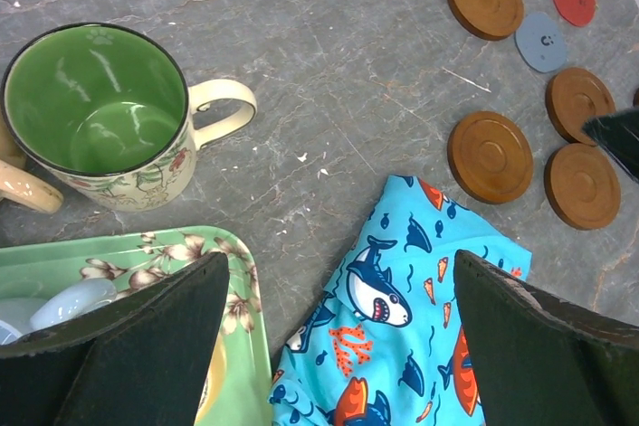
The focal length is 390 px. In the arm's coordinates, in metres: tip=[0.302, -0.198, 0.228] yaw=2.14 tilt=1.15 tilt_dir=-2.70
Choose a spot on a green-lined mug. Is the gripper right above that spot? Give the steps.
Green-lined mug: pixel (101, 104)
Spot straight below the gripper: (270, 288)
Offset right in the image: about -0.144 m
Offset up in the image: about 0.138 m
Image right, in the arm's axes = (cos(yaw), sin(yaw)) = (cos(2.14), sin(2.14)) = (-0.539, 0.842)
Image up, in the arm's axes = (-sin(yaw), cos(yaw)) = (-0.842, -0.539)
Move = offset right * image right + offset up * image up = -0.144 * (-0.539, 0.842) + 0.138 * (-0.842, -0.539) = (-0.039, -0.196) m
Goal = tip + move = (0.302, -0.198) + (-0.039, -0.196) = (0.263, -0.394) m
Distance to move = sqrt((-0.039)^2 + (-0.196)^2) = 0.200 m
Lined up (within 0.02 m)? 0.200 >= 0.02, so no
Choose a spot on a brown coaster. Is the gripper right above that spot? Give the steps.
Brown coaster: pixel (488, 147)
Spot straight below the gripper: (270, 288)
Offset right in the image: about 0.238 m
Offset up in the image: about 0.161 m
Image right, in the arm's axes = (cos(yaw), sin(yaw)) = (cos(2.14), sin(2.14)) = (-0.539, 0.842)
Image up, in the arm's axes = (-sin(yaw), cos(yaw)) = (-0.842, -0.539)
Move = offset right * image right + offset up * image up = 0.238 * (-0.539, 0.842) + 0.161 * (-0.842, -0.539) = (-0.264, 0.114) m
Goal = tip + move = (0.302, -0.198) + (-0.264, 0.114) = (0.038, -0.084) m
Distance to move = sqrt((-0.264)^2 + 0.114^2) = 0.288 m
Lined up (within 0.02 m)? 0.288 >= 0.02, so no
